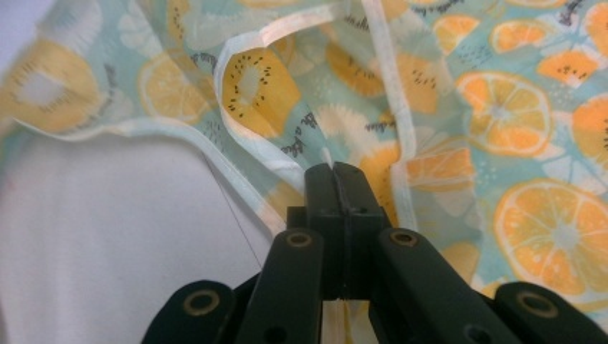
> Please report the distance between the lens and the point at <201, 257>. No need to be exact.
About 13 cm.
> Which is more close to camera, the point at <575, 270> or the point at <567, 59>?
Closer: the point at <575, 270>
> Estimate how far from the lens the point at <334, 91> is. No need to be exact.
It's about 16 cm away.
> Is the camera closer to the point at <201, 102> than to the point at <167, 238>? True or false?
False.
